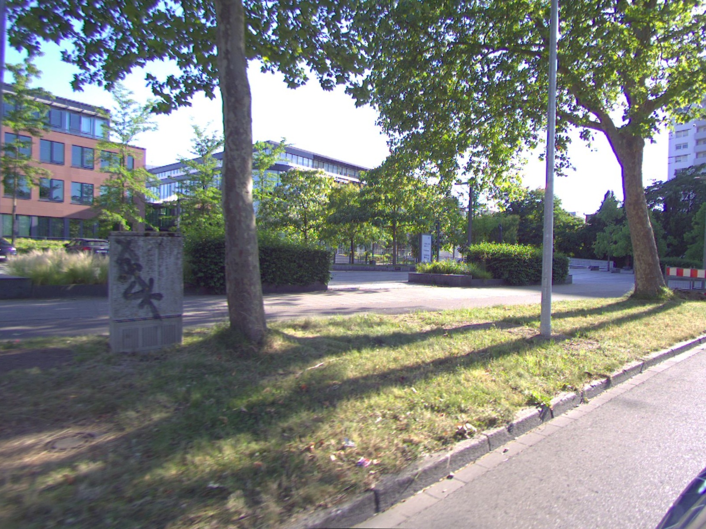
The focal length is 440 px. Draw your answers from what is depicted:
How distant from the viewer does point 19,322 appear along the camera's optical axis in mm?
6790

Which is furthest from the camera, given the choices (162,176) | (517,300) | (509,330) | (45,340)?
(162,176)

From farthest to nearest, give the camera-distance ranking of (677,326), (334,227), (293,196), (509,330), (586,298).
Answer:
(293,196) > (334,227) > (586,298) > (677,326) > (509,330)

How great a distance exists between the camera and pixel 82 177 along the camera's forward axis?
47.3 meters

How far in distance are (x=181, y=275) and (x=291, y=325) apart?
6.29 feet

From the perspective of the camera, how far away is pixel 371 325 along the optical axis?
7.19m

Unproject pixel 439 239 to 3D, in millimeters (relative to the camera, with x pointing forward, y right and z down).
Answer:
(45113, 8904, -2487)

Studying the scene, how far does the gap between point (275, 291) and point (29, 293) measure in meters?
5.65

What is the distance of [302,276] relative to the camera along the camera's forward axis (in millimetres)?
13166

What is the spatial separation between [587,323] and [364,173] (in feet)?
73.2

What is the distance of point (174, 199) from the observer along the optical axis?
107 ft

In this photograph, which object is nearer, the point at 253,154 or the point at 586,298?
the point at 253,154

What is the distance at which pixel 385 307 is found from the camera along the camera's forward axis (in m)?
9.73

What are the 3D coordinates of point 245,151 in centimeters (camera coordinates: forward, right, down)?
(525, -129, -130)

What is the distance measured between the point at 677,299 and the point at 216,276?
12418 mm

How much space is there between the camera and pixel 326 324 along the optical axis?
22.8 ft

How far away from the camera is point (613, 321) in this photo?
28.5 feet

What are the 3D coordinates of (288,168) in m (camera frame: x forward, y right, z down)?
(33.28, -4.91, -7.01)

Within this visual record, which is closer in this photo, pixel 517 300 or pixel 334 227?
pixel 517 300

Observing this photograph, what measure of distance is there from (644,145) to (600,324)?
718 cm

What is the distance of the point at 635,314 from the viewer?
9755mm

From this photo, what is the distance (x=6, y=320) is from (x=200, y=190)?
26385 mm

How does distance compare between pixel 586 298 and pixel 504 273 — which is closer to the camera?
pixel 586 298
